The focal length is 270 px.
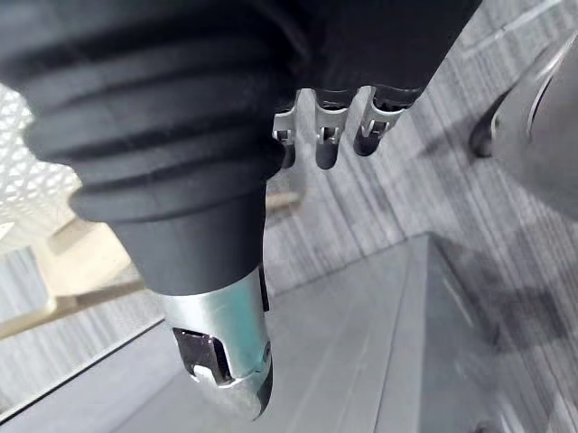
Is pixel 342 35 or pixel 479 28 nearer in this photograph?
pixel 342 35

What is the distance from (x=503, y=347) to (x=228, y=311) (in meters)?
0.76

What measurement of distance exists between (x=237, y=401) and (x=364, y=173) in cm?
60.4

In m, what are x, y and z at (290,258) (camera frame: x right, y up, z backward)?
(0.023, -0.084, -0.762)

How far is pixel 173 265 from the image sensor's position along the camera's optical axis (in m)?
0.06

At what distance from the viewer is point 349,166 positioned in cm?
62.8

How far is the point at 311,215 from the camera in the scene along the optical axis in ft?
2.30

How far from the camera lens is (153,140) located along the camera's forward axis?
4.9cm

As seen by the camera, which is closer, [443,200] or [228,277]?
[228,277]

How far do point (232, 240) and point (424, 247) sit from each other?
0.54 m

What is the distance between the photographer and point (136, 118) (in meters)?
0.05

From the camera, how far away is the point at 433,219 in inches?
22.95

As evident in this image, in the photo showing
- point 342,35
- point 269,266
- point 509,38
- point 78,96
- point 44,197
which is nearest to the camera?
point 78,96

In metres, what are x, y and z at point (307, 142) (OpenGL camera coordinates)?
(0.061, 0.206, -0.653)

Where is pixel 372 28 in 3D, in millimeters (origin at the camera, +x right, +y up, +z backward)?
(22, 48, -65)

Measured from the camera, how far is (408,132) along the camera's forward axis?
56.2cm

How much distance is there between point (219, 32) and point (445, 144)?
24.12 inches

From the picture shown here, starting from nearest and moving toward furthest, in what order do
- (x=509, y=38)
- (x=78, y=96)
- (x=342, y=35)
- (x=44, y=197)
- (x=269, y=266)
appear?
(x=78, y=96) → (x=342, y=35) → (x=44, y=197) → (x=509, y=38) → (x=269, y=266)

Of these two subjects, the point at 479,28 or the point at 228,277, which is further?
the point at 479,28

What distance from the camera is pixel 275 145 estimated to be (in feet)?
0.22

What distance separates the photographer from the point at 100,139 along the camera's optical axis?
0.05m

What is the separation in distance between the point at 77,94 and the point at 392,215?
63.6 centimetres
